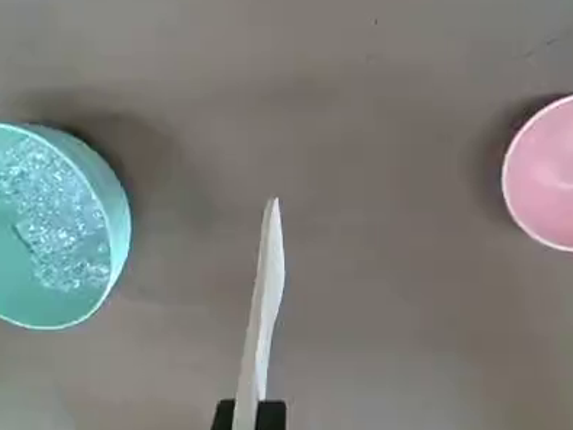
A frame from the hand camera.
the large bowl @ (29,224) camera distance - 57.0 cm
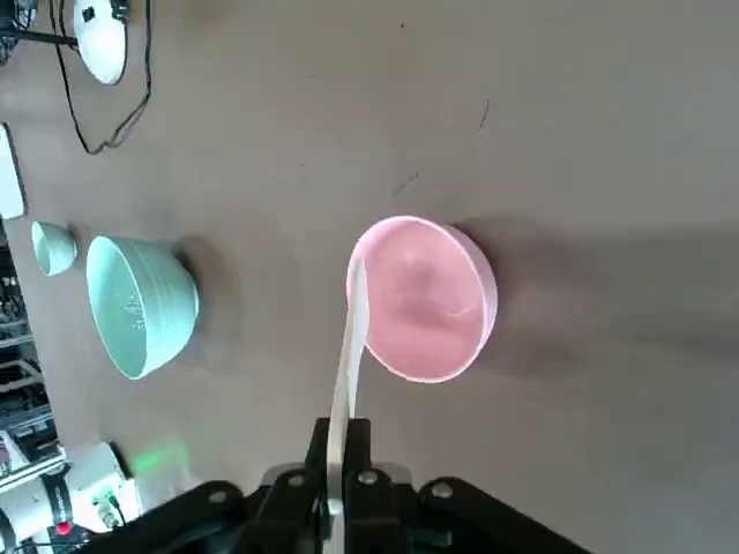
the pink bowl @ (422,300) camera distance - 36.3 cm
